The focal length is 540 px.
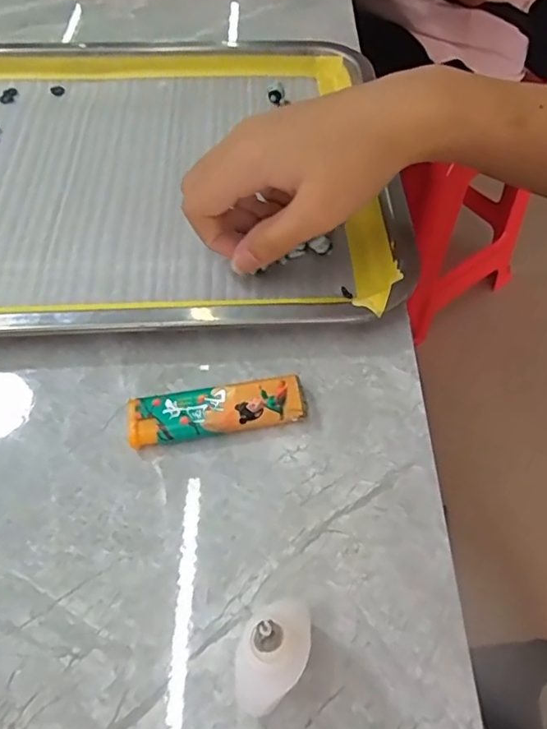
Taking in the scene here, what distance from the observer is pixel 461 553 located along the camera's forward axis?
47.00 inches

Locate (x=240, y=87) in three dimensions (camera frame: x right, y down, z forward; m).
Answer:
(-0.024, -0.205, 0.391)

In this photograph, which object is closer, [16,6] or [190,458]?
[190,458]

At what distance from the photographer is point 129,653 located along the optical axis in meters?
0.205

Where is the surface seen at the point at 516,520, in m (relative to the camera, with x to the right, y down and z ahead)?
(0.529, 0.339, 1.171)

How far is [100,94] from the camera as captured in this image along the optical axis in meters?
0.389

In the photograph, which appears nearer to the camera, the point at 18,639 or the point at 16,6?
the point at 18,639

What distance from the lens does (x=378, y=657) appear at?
0.660 ft

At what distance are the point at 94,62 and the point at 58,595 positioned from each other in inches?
14.29

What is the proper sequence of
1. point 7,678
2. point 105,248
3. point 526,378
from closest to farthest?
point 7,678, point 105,248, point 526,378

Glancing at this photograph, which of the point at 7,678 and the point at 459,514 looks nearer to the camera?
the point at 7,678

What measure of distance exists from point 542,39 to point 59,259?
81.3 centimetres

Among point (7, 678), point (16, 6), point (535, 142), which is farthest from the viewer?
point (16, 6)

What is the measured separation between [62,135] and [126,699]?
1.087 ft

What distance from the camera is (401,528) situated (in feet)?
0.738

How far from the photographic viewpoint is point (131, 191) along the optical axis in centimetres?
33.7

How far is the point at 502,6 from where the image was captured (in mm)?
696

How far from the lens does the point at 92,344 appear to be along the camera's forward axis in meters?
0.275

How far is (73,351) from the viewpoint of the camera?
274 mm

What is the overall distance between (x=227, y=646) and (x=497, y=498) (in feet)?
3.659

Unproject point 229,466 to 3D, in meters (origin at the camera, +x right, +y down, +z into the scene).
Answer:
(-0.019, 0.044, 0.241)

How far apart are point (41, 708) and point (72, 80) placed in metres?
0.390

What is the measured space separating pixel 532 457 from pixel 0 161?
112.7 cm
